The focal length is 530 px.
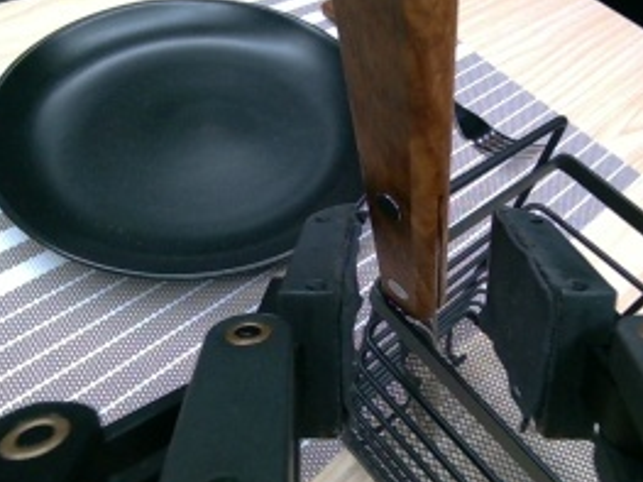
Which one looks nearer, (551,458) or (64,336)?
(551,458)

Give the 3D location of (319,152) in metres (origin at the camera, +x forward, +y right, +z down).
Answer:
(0.309, 0.000, -0.051)

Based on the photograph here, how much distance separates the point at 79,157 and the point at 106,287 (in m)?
0.08

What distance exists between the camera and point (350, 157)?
0.30m

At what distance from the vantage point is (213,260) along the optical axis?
250 millimetres

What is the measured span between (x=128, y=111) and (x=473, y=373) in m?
0.24

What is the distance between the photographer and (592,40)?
41.2cm

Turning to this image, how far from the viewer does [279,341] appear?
0.229 feet

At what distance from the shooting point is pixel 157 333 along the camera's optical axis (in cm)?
25.2

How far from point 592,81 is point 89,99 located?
346 mm

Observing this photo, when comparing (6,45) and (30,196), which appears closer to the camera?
(30,196)

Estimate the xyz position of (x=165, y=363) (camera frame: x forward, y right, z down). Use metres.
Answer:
(0.244, -0.068, 0.054)

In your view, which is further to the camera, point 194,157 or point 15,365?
point 194,157

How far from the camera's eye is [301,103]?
330 mm

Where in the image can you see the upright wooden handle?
[397,116]

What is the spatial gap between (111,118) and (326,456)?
0.22 metres

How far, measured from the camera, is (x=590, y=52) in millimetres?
401

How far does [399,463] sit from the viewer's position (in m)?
0.21
